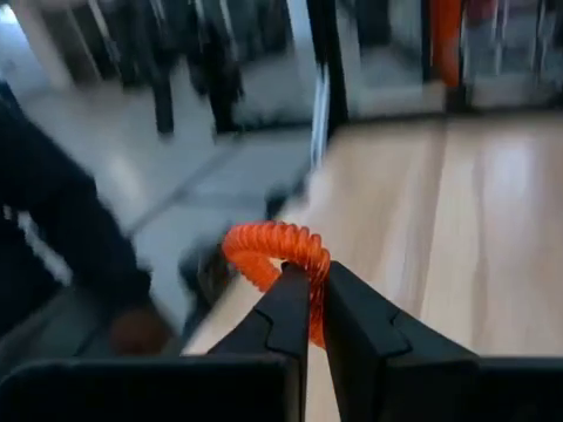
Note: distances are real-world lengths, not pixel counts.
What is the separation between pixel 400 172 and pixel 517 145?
159mm

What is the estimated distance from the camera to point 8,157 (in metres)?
0.509

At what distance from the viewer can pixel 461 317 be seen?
294 mm

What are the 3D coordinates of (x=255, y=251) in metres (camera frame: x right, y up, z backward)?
(-0.008, -0.012, -0.113)

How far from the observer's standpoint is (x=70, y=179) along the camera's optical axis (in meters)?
0.574

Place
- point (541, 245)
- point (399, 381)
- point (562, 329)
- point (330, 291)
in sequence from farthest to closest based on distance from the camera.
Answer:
1. point (541, 245)
2. point (562, 329)
3. point (330, 291)
4. point (399, 381)

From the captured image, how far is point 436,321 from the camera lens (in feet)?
0.967

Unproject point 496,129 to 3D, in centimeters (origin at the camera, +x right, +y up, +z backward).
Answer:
(32.2, 12.2, -56.6)

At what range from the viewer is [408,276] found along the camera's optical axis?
34.5cm

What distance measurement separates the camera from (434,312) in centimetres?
30.4

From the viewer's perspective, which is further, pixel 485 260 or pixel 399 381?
pixel 485 260

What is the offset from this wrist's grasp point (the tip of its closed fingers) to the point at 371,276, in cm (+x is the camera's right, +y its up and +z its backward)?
(7.5, -4.2, -24.6)

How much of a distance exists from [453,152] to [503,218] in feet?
0.567

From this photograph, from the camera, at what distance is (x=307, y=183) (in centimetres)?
54.8

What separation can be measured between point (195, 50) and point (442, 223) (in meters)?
0.536

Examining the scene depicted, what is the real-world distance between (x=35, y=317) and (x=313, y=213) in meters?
0.447

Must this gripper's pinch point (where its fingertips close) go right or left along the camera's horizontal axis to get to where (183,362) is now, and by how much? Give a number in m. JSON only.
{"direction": "left", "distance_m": 0.018}

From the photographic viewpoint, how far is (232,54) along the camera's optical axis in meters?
0.755

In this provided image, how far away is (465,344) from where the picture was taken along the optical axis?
0.273 meters

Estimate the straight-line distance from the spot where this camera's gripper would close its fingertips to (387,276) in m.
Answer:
0.261

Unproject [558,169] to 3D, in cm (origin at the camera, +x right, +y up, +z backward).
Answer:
(32.1, 4.8, -43.8)

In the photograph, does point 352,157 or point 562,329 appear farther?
point 352,157

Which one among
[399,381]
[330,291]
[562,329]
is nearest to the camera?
[399,381]

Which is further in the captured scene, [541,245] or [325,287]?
[541,245]

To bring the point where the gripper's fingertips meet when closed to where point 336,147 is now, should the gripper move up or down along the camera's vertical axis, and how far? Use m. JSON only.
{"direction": "up", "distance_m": 0.127}

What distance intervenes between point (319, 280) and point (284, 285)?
0.037 feet

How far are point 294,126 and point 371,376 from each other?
27.25 inches
